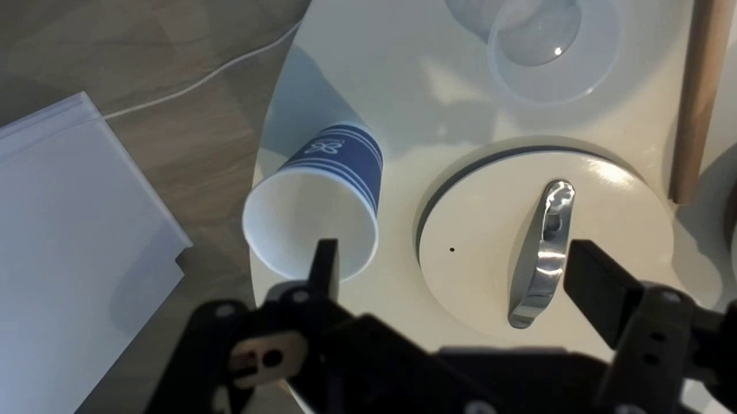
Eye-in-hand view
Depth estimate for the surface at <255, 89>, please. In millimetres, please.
about 1131 millimeters

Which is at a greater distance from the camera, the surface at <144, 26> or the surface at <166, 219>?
the surface at <166, 219>

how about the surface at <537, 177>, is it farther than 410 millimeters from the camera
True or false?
false

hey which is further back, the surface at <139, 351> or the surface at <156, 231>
the surface at <139, 351>

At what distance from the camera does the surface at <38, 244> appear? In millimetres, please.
about 1022 millimeters

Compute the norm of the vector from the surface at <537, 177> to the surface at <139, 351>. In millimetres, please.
about 2022 millimeters

